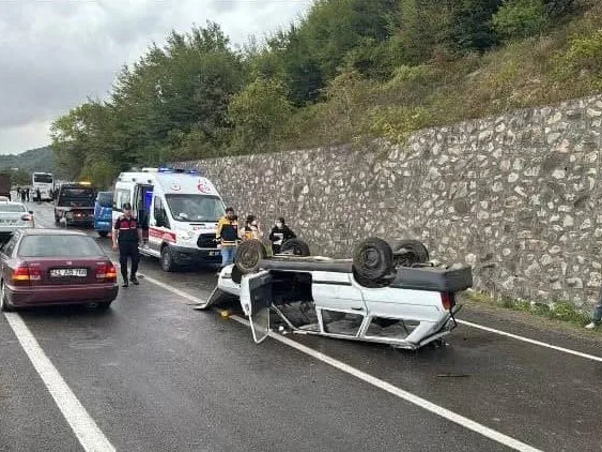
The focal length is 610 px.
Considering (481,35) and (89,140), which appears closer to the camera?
(481,35)

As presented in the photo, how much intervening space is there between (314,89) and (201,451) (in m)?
24.8

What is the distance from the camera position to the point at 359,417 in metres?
5.45

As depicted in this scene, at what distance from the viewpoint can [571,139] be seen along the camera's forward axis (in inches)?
420

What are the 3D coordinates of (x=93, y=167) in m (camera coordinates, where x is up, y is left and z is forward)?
(3.96, 14.11, 41.47)

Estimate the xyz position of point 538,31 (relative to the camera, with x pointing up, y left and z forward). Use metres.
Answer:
(5.85, -7.15, 18.34)

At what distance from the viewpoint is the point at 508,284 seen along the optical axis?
37.9ft

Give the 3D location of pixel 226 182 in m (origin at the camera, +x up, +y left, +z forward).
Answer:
(1.74, 3.01, 24.51)

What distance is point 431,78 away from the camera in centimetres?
1972

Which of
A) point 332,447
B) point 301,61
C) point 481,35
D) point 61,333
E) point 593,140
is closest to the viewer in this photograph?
point 332,447

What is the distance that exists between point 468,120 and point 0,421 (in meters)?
10.7

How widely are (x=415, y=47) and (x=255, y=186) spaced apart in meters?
7.75

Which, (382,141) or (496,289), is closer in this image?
(496,289)

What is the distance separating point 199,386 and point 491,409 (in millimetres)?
2892

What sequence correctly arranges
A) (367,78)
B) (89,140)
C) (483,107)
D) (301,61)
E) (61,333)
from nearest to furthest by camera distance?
(61,333) → (483,107) → (367,78) → (301,61) → (89,140)

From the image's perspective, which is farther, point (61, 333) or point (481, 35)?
point (481, 35)

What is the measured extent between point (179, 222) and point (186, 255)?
99 centimetres

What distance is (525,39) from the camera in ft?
59.8

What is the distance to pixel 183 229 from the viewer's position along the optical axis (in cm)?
1517

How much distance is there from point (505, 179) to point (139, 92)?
90.2ft

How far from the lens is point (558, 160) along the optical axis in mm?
10840

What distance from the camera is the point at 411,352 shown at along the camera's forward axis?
7797 millimetres

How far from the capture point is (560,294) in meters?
10.5
